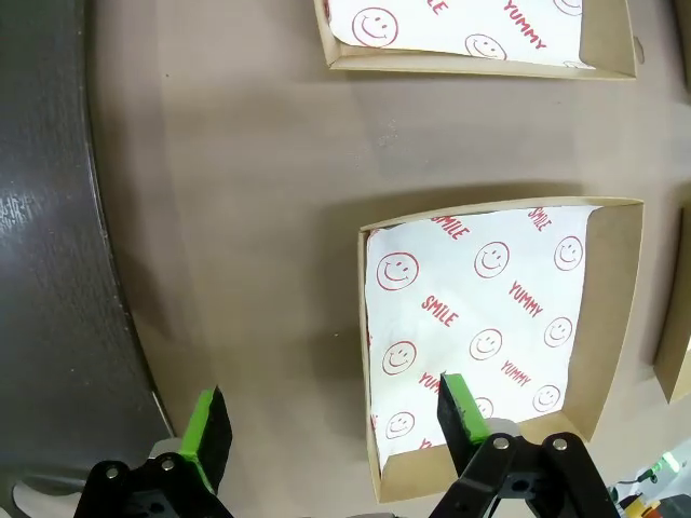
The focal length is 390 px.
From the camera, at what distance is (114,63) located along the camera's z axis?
124 mm

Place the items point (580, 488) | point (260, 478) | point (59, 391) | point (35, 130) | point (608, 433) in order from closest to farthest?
point (580, 488) → point (35, 130) → point (59, 391) → point (260, 478) → point (608, 433)

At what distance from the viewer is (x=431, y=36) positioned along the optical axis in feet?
0.438

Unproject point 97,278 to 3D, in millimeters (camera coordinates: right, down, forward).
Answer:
(-105, 5, 149)

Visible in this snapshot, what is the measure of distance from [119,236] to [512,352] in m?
0.195

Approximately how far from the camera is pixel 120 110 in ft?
0.428

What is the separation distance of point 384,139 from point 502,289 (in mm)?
89

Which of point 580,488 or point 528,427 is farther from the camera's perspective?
point 528,427

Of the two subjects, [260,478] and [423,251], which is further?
[260,478]

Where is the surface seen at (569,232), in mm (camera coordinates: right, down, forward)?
(114, -17, 170)

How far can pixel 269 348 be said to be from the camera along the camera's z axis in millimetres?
170

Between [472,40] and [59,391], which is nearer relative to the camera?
[472,40]

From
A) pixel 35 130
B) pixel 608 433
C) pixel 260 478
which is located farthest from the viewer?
pixel 608 433

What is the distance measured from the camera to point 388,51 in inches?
5.36

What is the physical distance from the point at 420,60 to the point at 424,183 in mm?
50

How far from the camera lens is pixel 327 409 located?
0.184 metres

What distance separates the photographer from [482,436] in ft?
0.330

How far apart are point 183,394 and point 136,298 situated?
5.2 centimetres

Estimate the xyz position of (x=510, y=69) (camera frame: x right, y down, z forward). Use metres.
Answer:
(0.068, -0.079, 0.132)

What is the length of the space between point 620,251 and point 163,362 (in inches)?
8.74

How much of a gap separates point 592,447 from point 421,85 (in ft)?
0.915

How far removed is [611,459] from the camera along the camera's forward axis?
0.805 feet

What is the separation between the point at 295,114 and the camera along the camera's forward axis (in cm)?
14.1
